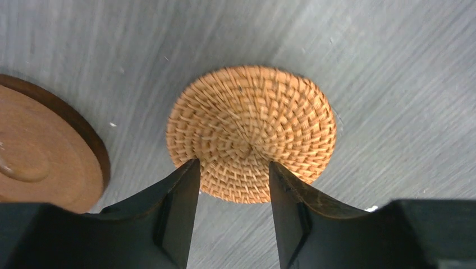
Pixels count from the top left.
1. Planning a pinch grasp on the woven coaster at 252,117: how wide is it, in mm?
97 mm
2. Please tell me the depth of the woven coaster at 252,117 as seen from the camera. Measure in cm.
13.4 cm
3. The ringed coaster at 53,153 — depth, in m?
0.151 m
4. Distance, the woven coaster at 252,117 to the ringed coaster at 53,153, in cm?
12.7 cm
